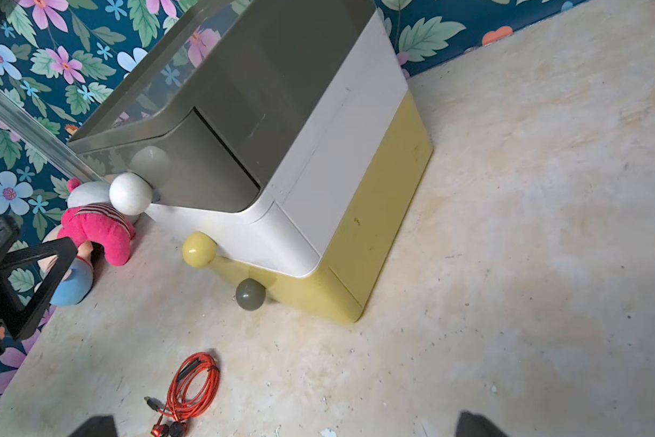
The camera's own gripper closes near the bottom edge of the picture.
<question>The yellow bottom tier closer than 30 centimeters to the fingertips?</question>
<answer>Yes.</answer>
